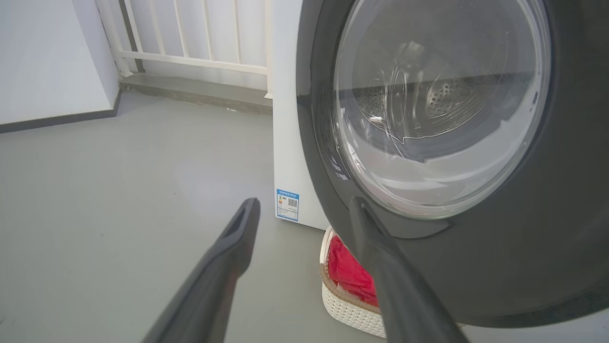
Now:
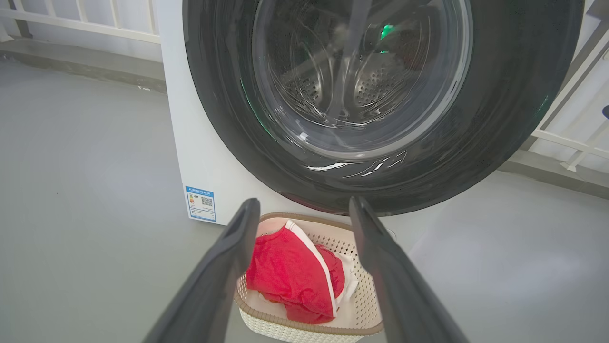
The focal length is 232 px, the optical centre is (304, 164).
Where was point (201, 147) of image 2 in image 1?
[292, 156]
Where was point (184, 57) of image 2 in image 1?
[286, 86]
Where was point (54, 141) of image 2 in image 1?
[169, 152]
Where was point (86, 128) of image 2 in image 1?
[190, 143]
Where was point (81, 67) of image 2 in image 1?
[183, 94]
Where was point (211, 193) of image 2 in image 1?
[297, 195]
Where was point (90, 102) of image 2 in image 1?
[191, 122]
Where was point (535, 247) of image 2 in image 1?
out of view
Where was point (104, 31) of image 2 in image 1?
[201, 64]
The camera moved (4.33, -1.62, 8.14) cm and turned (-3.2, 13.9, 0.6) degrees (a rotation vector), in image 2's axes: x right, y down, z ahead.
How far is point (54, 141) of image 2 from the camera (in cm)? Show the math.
In image 1: (169, 152)
Lens distortion: too large to triangulate
Depth ~ 77.4 cm
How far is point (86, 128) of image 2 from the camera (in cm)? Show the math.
In image 1: (190, 143)
Lens distortion: too large to triangulate
Depth ~ 86.6 cm
